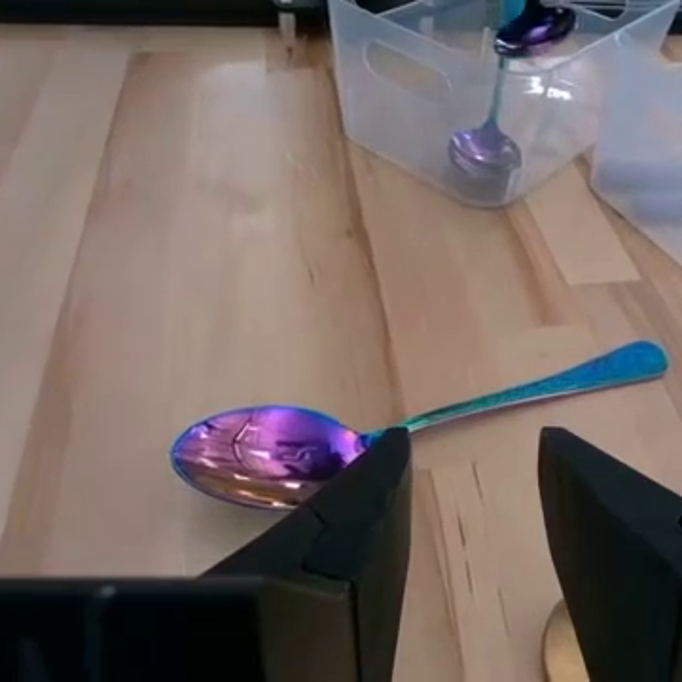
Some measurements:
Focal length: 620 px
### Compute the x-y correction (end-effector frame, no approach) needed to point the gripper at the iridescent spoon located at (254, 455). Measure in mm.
68 millimetres left, then 51 millimetres down

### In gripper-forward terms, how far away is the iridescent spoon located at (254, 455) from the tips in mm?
about 83 millimetres

